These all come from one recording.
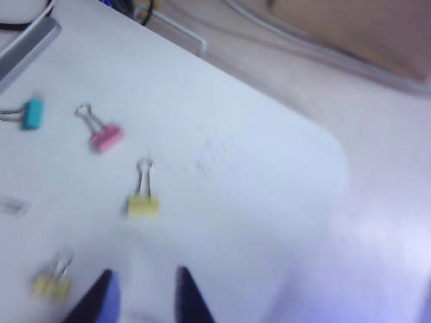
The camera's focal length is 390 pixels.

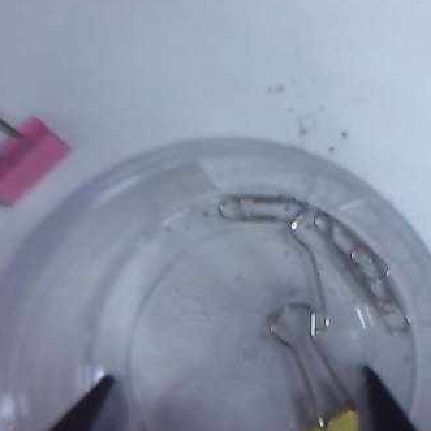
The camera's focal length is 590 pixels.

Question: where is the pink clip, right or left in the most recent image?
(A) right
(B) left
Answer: (B)

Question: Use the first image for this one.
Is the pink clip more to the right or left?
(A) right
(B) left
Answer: (B)

